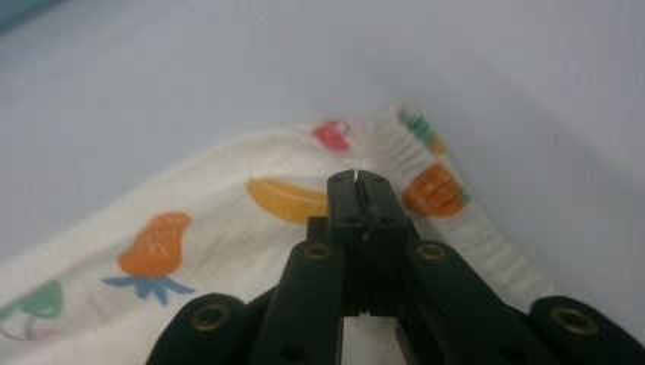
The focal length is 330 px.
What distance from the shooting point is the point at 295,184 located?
109mm

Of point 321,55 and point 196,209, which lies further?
point 321,55

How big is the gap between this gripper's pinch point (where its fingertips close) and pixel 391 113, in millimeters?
41

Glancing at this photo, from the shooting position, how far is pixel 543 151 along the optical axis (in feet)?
0.402

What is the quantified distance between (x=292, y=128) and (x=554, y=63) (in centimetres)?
11.2

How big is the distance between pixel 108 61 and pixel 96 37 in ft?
0.072

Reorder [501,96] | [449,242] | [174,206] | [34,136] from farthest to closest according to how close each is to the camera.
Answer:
[34,136]
[501,96]
[174,206]
[449,242]

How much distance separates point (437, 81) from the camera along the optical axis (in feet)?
0.459

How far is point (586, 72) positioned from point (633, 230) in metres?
0.065

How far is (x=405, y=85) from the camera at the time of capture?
141 mm

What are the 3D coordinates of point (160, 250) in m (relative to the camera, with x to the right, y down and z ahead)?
(-0.051, 0.021, 0.103)

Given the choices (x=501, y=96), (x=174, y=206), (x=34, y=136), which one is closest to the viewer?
(x=174, y=206)

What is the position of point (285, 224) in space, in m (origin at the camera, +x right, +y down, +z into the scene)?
(-0.011, 0.013, 0.102)

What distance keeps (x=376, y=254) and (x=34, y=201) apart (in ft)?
0.493

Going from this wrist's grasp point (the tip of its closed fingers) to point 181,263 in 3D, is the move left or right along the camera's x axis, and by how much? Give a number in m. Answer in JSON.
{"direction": "left", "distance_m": 0.051}

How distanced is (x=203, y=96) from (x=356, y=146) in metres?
0.080

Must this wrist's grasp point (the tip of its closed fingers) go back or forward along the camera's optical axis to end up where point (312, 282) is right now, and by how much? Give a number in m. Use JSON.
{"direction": "back", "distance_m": 0.048}

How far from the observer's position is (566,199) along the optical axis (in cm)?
11.5

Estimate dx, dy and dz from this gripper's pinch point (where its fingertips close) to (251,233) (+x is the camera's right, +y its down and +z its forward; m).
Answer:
(-0.031, 0.009, -0.010)

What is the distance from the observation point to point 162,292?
0.096 metres

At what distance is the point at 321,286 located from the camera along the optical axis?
63 mm

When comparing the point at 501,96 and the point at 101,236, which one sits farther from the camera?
the point at 501,96

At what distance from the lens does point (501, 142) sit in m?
0.126

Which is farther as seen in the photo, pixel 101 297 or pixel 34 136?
pixel 34 136

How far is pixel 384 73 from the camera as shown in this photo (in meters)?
0.145

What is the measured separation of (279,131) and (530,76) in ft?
0.346

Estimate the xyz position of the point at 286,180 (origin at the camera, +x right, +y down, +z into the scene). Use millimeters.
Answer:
(-12, -1, 111)
